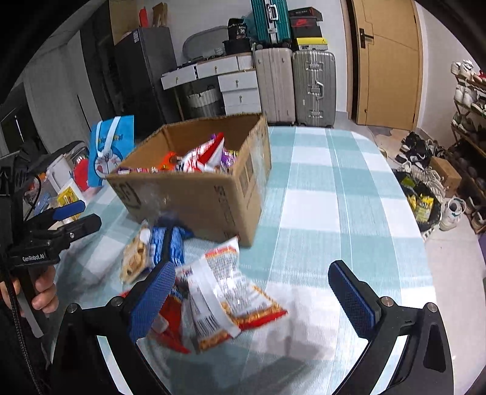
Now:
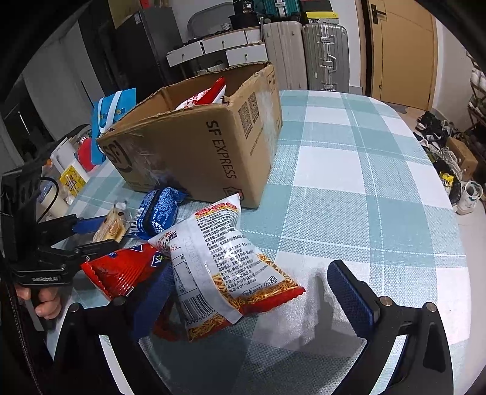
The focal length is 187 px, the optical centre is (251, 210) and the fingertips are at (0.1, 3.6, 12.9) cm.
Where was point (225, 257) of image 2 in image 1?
[229, 289]
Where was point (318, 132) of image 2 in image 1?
[303, 174]
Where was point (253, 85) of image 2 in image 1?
[250, 147]
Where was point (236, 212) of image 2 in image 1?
[236, 254]
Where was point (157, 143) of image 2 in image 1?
[169, 193]
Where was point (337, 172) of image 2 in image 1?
[317, 213]
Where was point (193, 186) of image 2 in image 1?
[196, 226]
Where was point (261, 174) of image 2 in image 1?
[255, 220]
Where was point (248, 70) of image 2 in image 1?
[243, 120]
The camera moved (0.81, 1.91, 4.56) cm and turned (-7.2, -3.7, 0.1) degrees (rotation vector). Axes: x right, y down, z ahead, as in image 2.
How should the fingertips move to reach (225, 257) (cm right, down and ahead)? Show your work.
Match in image 1: (229, 289)
Lens distortion: small
Without the rotation = (229, 289) rotated by (7.2, 3.7, -0.1) degrees = (242, 262)
Shift in x = 242 - 225 = 17 px
Pixels from centre = 242 - 251 = -9 px
Depth = (focal length × move right - pixels from centre × move ahead) / shift = (187 × 0.81 - (-9) × 4.56) / 17 = (151.47 - (-41.04)) / 17 = 192.51 / 17 = 11.3 cm
Right of the camera = (x - centre x) × depth / focal length = (225 - 251) × 11.3 / 187 = -1.6 cm
Down from the camera = (y - centre y) × depth / focal length = (257 - 210) × 11.3 / 187 = 2.8 cm
Offset = (right, down, depth) - fingertips = (-1.6, 2.8, 11.3) - (0.1, 3.6, 12.9) = (-1.7, -0.8, -1.6) cm
Between the fingers? maybe
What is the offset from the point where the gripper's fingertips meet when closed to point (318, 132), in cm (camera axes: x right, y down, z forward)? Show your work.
Match in image 1: (303, 174)
Lens distortion: too large to triangulate
Estimated depth ≈ 27.0 cm
Right of the camera ≈ 10.8 cm
Down from the camera ≈ -12.6 cm
Offset = (right, down, depth) - fingertips = (10.8, -12.6, 27.0) - (0.1, 3.6, 12.9) = (10.7, -16.2, 14.1) cm
Between the fingers? no
